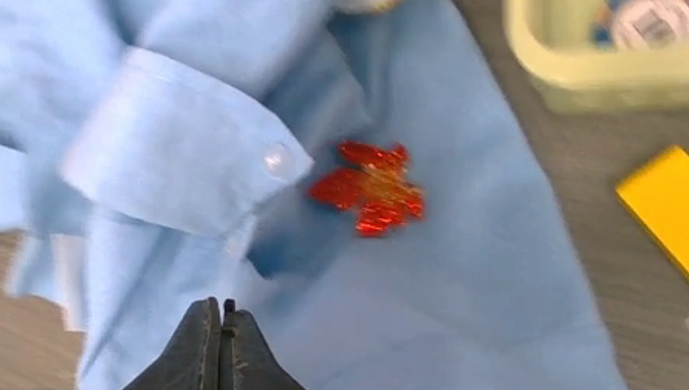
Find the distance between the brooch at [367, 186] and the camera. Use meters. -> 0.280 m
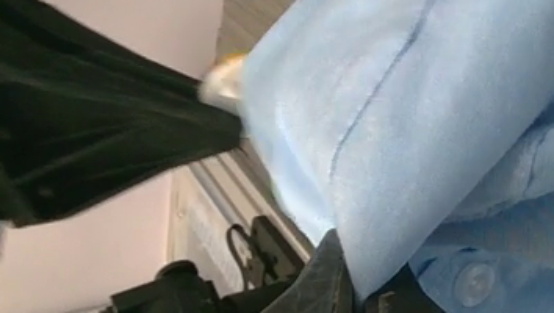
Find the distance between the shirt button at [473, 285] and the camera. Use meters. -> 0.163 m
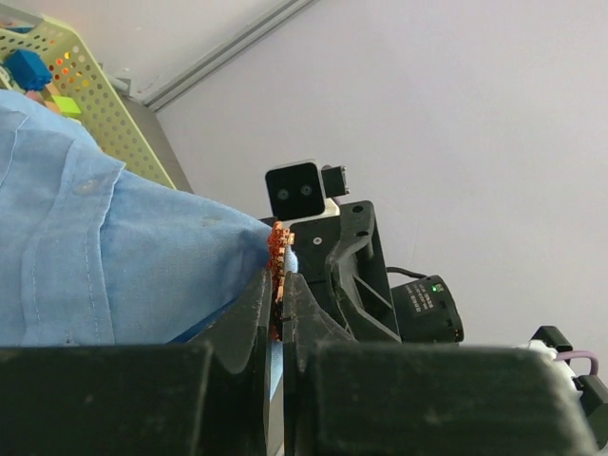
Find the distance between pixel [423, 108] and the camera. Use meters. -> 0.793 m
